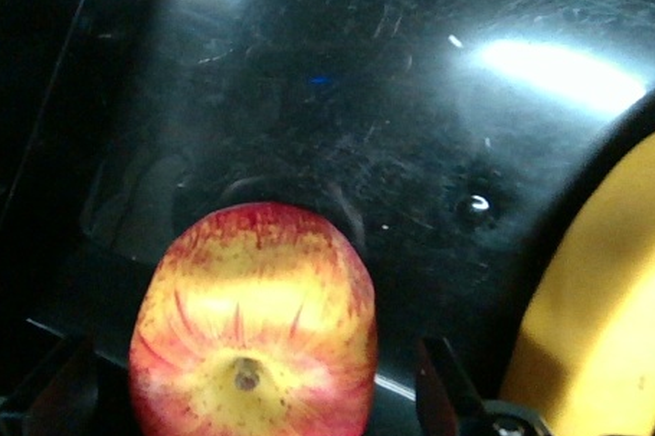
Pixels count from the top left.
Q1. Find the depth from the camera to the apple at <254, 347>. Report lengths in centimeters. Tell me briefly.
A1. It's about 13.0 centimetres away.

